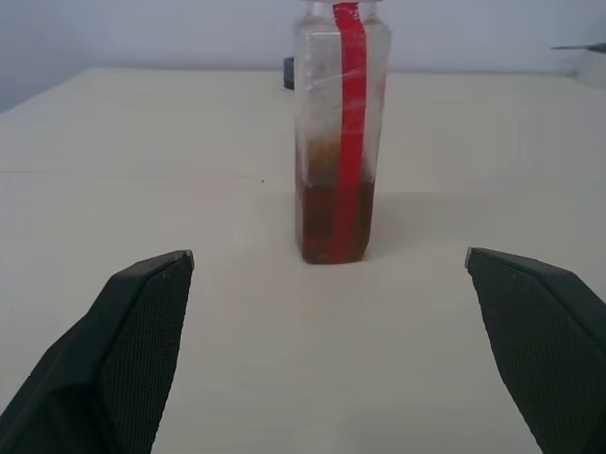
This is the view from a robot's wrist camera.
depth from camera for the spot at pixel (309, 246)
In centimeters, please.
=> 23.7 centimeters
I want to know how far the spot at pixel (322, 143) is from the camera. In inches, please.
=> 8.2 inches
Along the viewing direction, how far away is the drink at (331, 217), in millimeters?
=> 227 millimeters
